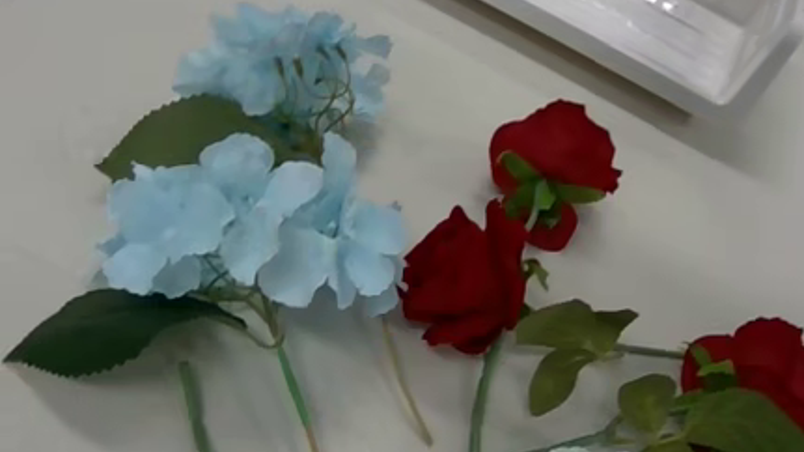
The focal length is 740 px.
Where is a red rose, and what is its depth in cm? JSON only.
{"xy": [463, 286], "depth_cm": 40.2}
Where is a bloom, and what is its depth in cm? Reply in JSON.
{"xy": [575, 157], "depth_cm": 50.5}
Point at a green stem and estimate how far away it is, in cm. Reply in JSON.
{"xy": [599, 436], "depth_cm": 43.1}
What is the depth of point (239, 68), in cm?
43.9
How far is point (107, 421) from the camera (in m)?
0.36
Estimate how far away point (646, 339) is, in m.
0.49
